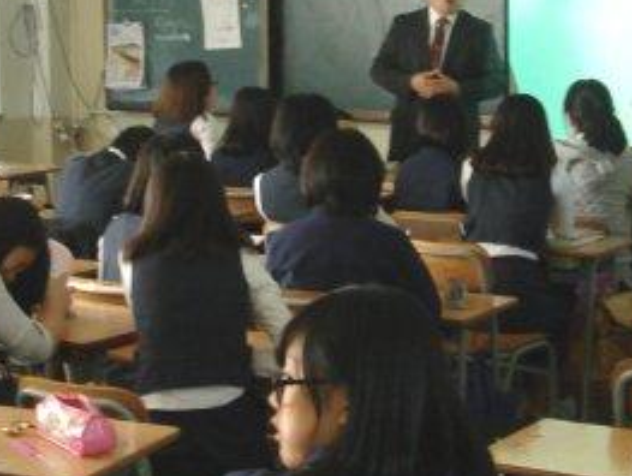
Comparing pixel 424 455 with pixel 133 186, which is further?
pixel 133 186

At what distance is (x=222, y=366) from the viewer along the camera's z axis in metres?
3.94

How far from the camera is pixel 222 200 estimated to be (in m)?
3.97

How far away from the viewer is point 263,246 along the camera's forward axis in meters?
5.69

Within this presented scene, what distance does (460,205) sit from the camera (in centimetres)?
641

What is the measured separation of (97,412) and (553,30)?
17.4 feet

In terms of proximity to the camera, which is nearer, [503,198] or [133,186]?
[133,186]

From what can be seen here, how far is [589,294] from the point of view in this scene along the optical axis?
595 cm

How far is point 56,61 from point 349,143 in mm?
6107

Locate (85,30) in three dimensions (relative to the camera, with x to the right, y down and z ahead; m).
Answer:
(-1.47, -1.32, 10.31)

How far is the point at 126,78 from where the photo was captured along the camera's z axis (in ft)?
32.7

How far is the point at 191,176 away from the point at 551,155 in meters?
2.20

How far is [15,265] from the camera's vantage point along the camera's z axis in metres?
4.28

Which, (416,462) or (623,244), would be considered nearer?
(416,462)

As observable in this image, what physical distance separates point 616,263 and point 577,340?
14.8 inches

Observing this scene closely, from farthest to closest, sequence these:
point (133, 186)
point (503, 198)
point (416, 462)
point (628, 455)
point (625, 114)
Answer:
point (625, 114) > point (503, 198) > point (133, 186) > point (628, 455) > point (416, 462)

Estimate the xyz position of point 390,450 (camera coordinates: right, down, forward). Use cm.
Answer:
(9, 27, 202)

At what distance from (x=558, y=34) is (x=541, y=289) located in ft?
9.15

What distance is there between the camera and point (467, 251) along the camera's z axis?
531 centimetres

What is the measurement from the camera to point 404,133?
730 centimetres

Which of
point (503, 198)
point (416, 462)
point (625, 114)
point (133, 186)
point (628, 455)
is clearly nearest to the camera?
point (416, 462)

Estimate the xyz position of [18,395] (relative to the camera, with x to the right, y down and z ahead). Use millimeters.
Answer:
(-744, 393, 4078)

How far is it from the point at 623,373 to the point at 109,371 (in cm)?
179
